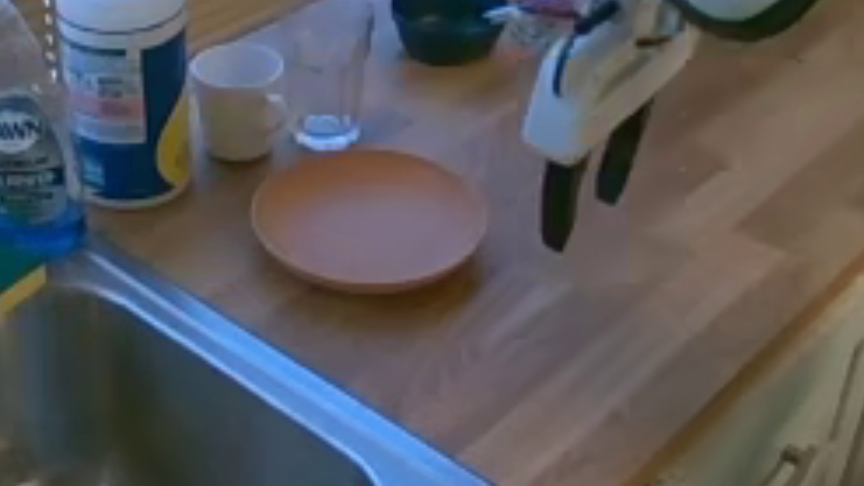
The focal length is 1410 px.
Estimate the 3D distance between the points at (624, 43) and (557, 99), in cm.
6.1
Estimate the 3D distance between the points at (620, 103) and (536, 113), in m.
0.078
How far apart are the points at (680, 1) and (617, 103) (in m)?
0.165
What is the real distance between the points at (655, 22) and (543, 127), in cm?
9.8
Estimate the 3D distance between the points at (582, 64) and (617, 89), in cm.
6.2
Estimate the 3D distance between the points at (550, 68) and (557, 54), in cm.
1.9
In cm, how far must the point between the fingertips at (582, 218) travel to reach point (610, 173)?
4.5
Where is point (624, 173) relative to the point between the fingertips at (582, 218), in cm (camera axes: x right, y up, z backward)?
3.3, 3.3, -1.0
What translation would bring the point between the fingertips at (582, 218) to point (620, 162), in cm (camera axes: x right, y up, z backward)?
3.1, 4.1, -0.8
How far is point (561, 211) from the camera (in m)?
0.979
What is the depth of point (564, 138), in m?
0.898
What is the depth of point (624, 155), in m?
1.039
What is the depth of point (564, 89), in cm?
89.0
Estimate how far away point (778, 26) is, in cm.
77.0
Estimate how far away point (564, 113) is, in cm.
89.4
